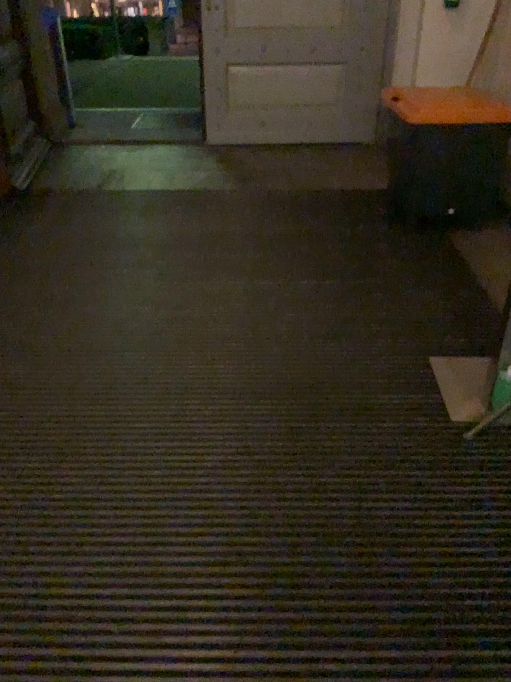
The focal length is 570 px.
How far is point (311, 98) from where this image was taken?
4.91 metres

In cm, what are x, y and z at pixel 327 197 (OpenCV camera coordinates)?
(52, -98, 411)

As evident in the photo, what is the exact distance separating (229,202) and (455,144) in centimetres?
157

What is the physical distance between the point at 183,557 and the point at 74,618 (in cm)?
31

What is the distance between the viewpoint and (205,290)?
2.93 meters

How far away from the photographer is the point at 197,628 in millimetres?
1404

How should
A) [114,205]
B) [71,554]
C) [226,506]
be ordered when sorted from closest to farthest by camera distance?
[71,554] < [226,506] < [114,205]

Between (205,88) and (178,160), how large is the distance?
0.67m

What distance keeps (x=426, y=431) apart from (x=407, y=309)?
34.8 inches

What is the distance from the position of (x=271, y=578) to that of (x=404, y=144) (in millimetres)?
2551

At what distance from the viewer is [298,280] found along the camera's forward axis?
3027 mm

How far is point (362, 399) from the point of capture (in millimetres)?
2164

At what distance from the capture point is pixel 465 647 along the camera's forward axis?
1358 mm

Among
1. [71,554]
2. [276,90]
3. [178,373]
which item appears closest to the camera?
[71,554]

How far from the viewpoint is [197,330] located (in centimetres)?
260

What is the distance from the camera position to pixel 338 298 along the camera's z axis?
9.36ft

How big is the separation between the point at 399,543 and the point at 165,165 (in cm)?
394

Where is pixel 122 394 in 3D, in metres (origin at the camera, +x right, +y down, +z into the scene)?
(-0.51, 0.23, 2.20)

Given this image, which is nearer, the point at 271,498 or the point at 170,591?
the point at 170,591

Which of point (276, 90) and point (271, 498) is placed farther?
point (276, 90)

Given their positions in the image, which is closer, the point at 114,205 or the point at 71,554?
the point at 71,554

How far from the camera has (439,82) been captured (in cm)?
416

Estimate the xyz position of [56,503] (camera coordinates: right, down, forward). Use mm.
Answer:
(-607, 519, 1745)
